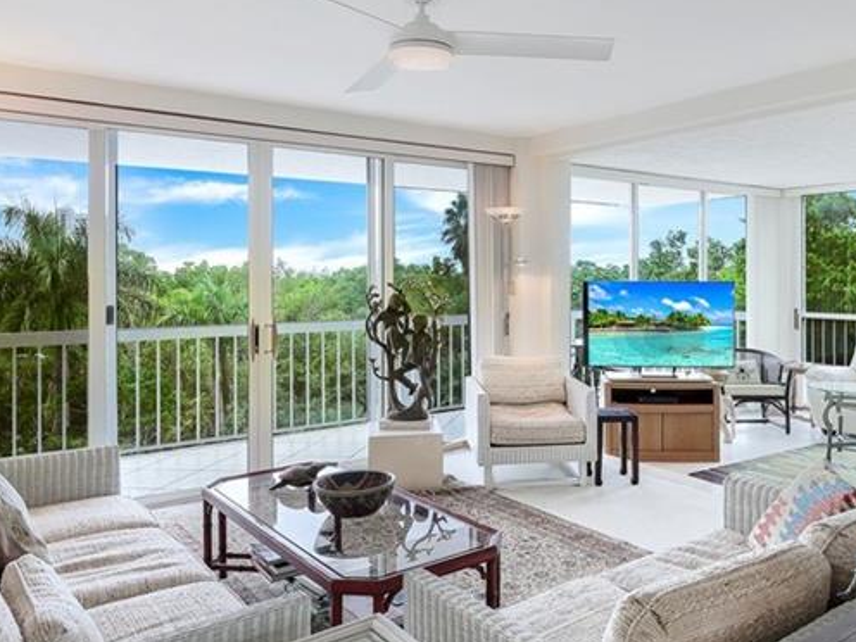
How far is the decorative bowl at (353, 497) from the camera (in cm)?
280.7
